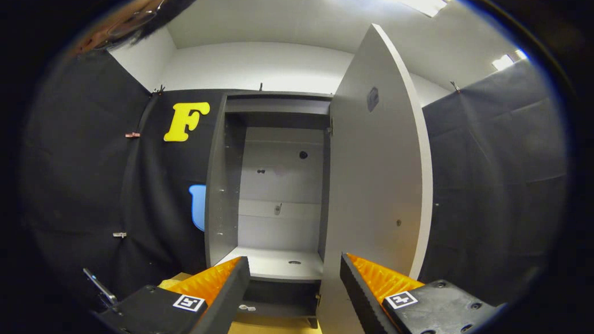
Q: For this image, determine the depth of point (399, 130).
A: 17.7 cm.
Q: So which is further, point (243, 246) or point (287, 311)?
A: Point (243, 246).
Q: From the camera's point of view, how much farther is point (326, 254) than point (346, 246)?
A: 13.1 cm.
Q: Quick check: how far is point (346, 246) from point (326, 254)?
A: 16.3 cm.
